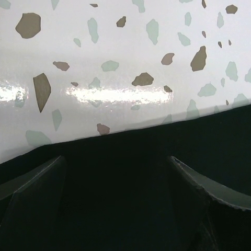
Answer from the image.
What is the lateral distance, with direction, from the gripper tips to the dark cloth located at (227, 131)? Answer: 10.6cm right
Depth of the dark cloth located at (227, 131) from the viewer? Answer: About 19.5cm
